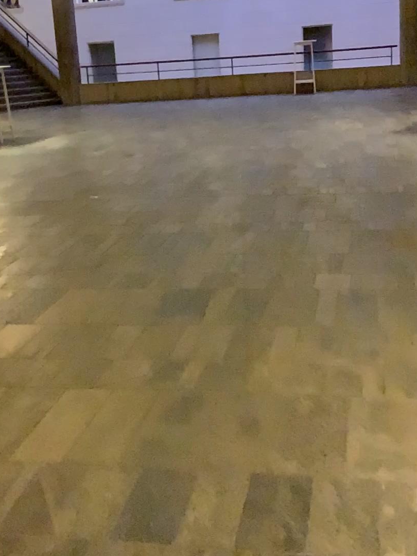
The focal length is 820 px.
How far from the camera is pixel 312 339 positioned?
3896 mm

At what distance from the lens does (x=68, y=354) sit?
3891mm

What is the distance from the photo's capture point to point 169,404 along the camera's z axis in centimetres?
330

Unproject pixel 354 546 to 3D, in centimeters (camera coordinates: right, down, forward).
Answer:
(40, 74, 236)

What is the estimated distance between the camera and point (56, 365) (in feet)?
12.3

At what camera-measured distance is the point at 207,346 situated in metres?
3.90

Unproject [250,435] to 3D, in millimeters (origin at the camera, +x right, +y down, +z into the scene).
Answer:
(148, 558, 3010)

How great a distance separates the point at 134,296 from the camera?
4700mm

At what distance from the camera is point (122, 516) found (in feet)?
8.39

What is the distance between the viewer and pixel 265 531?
2442 mm

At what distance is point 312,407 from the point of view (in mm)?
3195
